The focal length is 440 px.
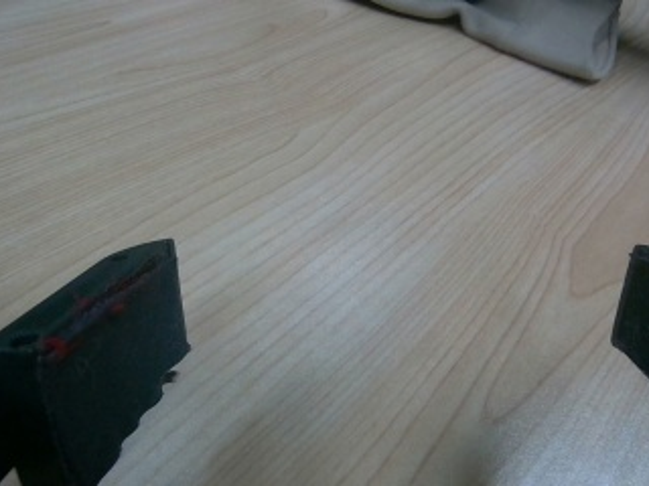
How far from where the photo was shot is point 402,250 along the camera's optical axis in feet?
0.509

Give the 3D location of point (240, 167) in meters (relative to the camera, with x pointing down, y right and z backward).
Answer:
(-0.031, -0.034, -0.182)

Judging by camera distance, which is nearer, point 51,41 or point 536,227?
point 536,227

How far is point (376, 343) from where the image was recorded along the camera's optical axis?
0.130 metres

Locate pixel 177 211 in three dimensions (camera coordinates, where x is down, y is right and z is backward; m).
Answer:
(-0.011, -0.053, -0.163)

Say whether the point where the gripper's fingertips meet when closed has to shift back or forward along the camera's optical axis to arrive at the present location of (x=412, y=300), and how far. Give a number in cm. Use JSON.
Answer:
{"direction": "forward", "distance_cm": 3.0}

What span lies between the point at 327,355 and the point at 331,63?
0.578 feet

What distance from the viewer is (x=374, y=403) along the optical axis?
11.8cm

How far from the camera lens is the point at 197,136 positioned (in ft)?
0.637

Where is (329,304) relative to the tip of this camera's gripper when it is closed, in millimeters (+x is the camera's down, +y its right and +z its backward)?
(13, -17, -27)

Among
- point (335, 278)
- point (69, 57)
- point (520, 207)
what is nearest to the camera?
point (335, 278)

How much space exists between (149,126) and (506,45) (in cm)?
21.5

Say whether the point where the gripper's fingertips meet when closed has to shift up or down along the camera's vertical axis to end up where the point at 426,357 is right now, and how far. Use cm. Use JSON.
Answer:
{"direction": "down", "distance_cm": 2.7}

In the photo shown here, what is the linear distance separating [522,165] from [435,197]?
51mm

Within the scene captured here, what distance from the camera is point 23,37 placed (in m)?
0.246

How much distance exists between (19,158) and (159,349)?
144 mm

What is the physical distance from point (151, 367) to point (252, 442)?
1.81 inches

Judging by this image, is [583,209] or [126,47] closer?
[583,209]

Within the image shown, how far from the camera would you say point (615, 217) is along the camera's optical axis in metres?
0.172

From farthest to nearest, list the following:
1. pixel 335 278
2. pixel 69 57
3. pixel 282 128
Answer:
pixel 69 57 > pixel 282 128 > pixel 335 278

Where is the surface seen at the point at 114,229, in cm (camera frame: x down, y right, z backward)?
(-0.5, -7.2, -15.7)

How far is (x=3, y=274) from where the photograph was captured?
0.467ft

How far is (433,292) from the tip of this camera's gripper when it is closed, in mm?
38

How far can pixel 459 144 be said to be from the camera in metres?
0.200

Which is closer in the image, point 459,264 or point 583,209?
point 459,264

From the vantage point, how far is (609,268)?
15.3 cm
